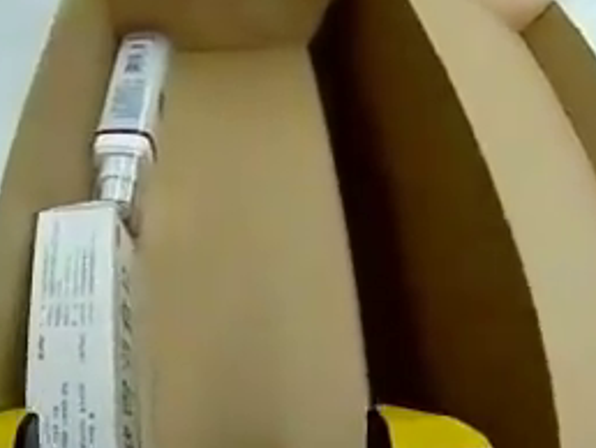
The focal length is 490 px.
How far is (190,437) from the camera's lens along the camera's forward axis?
0.577 feet

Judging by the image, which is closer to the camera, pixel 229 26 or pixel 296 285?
pixel 296 285

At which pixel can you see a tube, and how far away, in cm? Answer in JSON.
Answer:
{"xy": [128, 100], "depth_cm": 22.6}

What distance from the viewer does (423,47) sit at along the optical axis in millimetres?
187

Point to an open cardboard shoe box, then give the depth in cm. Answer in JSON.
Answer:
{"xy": [248, 285], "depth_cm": 21.3}

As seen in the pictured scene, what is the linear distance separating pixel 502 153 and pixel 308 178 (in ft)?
0.357

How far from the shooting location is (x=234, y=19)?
0.889 feet

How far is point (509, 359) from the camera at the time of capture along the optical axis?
0.434 ft

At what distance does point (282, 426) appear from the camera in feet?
0.601

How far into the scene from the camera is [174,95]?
0.267 meters

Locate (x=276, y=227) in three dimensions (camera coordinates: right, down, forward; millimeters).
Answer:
(-10, 2, 230)

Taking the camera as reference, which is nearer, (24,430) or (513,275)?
(24,430)

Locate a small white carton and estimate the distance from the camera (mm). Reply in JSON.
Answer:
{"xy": [82, 379], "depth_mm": 121}

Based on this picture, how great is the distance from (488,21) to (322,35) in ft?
0.356

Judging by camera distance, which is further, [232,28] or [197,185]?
[232,28]

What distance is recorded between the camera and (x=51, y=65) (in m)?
0.169

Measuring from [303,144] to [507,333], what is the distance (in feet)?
0.514

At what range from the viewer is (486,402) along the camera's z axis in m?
0.139

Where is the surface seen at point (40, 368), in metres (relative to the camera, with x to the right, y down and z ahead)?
(-0.071, 0.042, 0.120)
